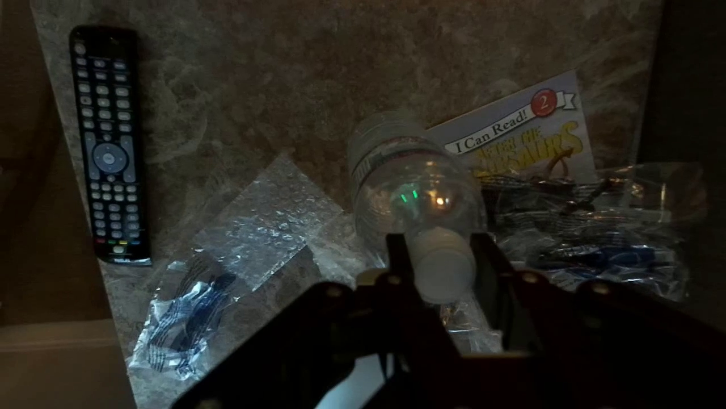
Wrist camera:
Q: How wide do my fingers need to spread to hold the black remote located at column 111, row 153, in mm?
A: Looks like 48 millimetres.
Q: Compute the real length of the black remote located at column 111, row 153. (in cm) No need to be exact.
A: 21 centimetres.
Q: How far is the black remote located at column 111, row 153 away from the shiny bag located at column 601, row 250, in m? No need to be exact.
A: Around 0.45 metres.
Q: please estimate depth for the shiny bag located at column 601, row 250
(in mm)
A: 385 millimetres.
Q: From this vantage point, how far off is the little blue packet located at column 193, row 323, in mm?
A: Its depth is about 410 millimetres.
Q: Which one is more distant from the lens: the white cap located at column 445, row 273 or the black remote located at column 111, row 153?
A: The black remote is the farther one.
